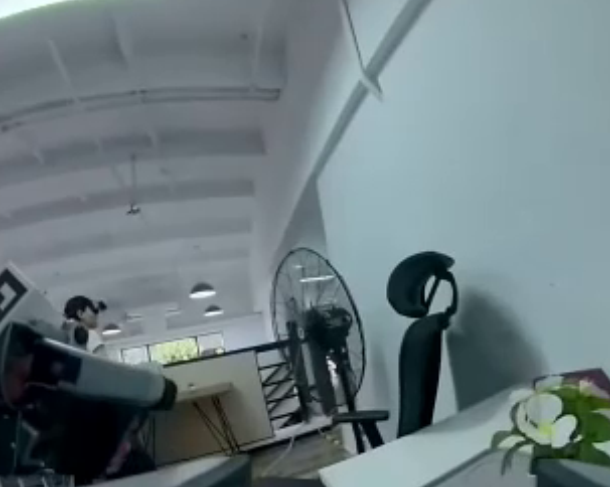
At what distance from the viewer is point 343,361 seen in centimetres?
138.3

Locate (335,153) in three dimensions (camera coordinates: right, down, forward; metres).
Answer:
(0.173, -0.562, 1.914)

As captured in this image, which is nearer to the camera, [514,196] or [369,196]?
[514,196]

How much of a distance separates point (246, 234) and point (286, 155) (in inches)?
116.83

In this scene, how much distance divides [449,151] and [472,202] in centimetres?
19.7

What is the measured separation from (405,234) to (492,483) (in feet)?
3.370

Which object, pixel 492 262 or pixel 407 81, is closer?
pixel 492 262

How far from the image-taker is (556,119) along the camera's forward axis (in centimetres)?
53.5

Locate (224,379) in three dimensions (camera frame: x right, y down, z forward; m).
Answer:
(-0.729, 1.122, 2.478)

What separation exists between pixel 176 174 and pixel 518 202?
435.7cm

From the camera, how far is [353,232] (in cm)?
171.6

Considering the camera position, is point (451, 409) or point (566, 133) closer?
point (566, 133)

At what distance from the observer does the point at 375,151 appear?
1.403 metres

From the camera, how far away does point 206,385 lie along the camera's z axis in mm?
2377

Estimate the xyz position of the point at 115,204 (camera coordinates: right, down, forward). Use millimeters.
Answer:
(-2650, -605, 4224)

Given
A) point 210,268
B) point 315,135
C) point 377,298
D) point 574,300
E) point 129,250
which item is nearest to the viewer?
point 574,300

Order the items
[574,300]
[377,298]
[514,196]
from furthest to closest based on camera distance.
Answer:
[377,298] > [514,196] > [574,300]

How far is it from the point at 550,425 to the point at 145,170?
4.585 m

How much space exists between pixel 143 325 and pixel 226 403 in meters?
4.160

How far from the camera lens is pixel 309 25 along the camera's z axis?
2.103m

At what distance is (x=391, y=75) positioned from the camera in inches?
48.43

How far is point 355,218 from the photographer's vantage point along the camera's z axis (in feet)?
5.521

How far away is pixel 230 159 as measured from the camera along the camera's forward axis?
13.780 feet
